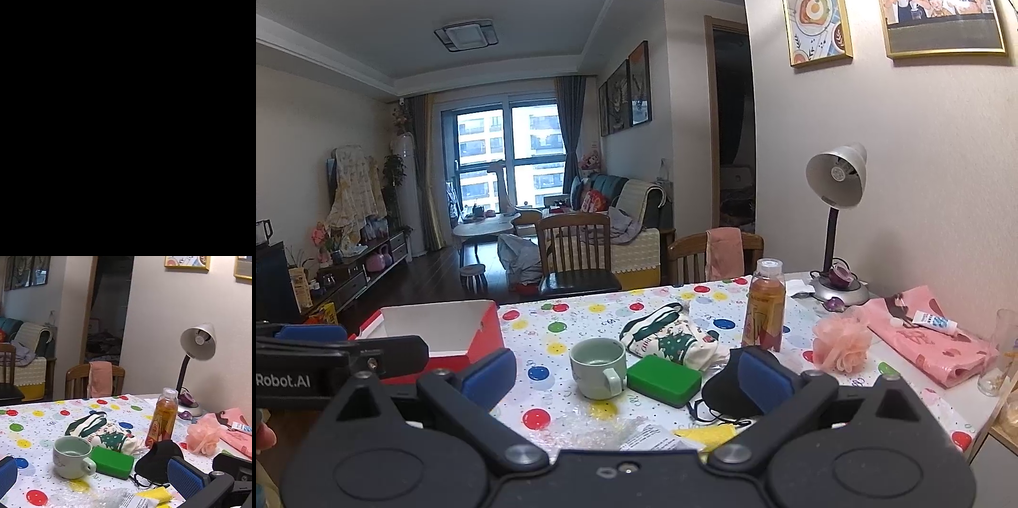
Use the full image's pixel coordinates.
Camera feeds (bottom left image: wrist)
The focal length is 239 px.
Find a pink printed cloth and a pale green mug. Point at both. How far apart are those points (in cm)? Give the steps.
Pink printed cloth: pixel (245, 438), depth ≈ 78.7 cm
Pale green mug: pixel (73, 457), depth ≈ 48.7 cm
Offset across the image ≈ 63.2 cm
Depth offset = 78.7 - 48.7 = 30.0 cm
Distance = √(offset across the image² + depth offset²) = √(63.2² + 30.0²) = 70.0 cm
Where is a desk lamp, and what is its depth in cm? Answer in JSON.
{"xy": [203, 343], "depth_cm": 80.1}
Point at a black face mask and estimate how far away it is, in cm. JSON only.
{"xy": [156, 460], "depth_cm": 54.2}
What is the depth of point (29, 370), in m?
2.17
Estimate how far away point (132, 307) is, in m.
1.45
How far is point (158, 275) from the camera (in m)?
1.23
